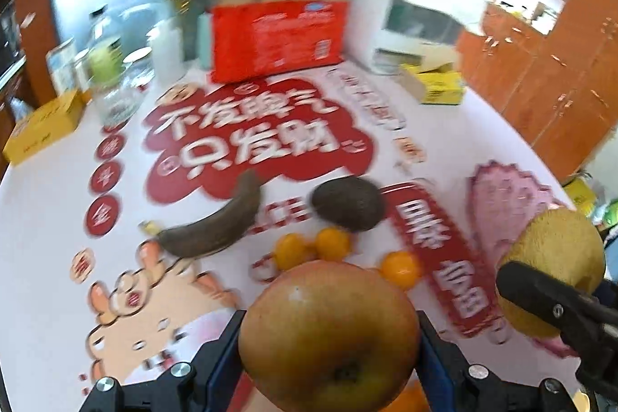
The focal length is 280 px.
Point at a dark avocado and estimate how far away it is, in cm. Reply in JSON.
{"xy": [348, 205], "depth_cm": 26.7}
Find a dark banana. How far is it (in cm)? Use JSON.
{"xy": [219, 223], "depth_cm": 24.5}
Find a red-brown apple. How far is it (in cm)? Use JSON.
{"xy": [328, 341], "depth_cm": 7.3}
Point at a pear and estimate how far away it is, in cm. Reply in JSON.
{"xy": [554, 264], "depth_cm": 9.4}
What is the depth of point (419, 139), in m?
0.418
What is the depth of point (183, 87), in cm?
39.8
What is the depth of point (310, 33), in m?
0.408
